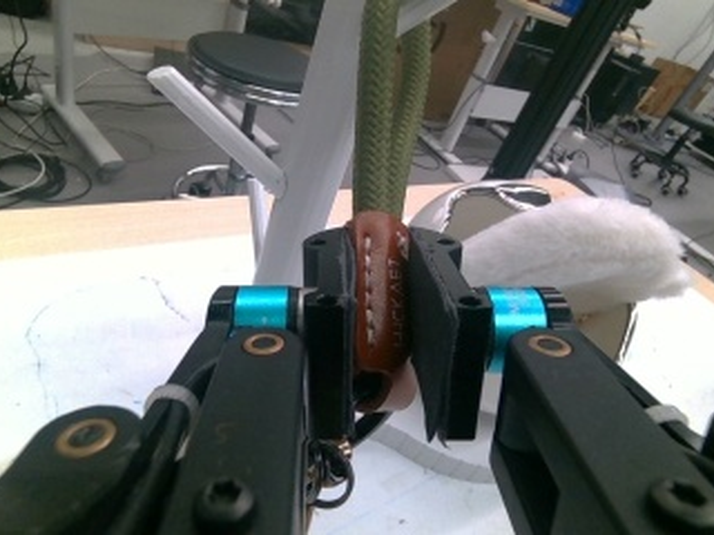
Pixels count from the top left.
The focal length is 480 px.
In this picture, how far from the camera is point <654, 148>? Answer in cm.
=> 336.9cm
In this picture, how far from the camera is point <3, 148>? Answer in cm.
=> 126.3cm
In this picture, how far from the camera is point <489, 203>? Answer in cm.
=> 26.3cm
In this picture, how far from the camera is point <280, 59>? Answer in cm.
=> 104.0cm
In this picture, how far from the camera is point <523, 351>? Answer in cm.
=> 7.3cm
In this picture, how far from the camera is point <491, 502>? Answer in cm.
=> 25.2cm
